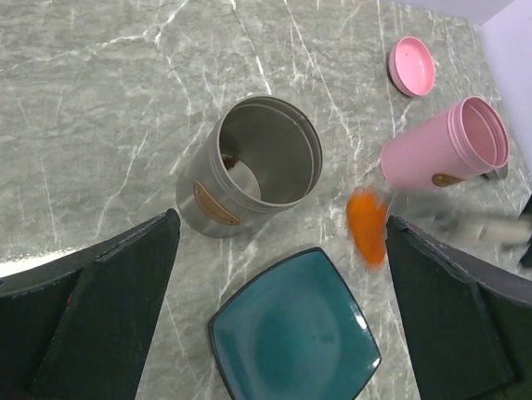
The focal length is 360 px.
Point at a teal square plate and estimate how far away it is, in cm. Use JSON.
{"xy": [291, 339], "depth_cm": 41.9}
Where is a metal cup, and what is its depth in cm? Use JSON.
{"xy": [256, 165], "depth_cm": 44.7}
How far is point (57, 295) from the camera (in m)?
0.075
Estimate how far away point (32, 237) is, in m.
0.341
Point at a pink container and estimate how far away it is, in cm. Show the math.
Position in the image: (462, 143)
Endpoints: (383, 169), (502, 125)
Apparent span = √((502 - 383)² + (169 - 125)²) = 127 px
True span ≈ 18.3 cm
Distance = focal length · true span / apparent span = 360 · 18.3 / 127 = 51.9 cm
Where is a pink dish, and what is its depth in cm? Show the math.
Position in the image: (411, 65)
Endpoints: (405, 37), (417, 96)
Apparent span = √((417 - 405)² + (96 - 37)²) = 60 px
True span ≈ 11.3 cm
Distance = focal length · true span / apparent span = 360 · 11.3 / 60 = 67.8 cm
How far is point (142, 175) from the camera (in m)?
0.408
